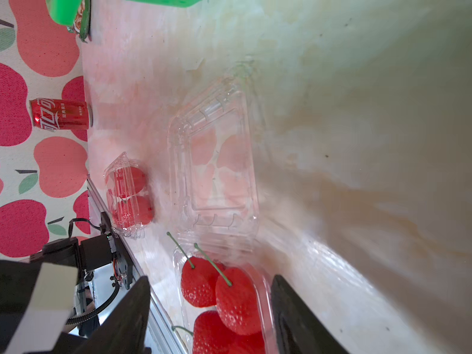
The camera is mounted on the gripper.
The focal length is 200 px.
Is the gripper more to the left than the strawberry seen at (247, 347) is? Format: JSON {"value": true}
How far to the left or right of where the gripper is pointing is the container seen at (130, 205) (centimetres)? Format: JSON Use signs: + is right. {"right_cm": -10.2}
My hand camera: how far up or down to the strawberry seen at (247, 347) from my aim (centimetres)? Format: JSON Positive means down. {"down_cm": 5.8}
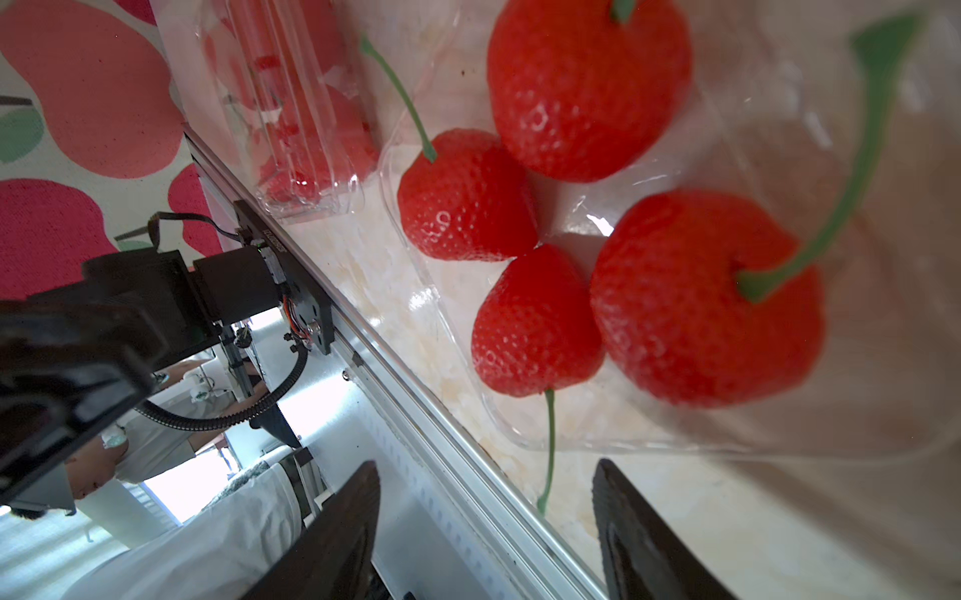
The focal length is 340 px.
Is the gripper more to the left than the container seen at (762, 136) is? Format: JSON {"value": true}
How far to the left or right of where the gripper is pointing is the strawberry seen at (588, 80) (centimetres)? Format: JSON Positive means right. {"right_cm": 1.8}
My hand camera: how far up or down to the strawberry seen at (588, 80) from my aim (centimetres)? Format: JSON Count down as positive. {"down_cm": -9.3}
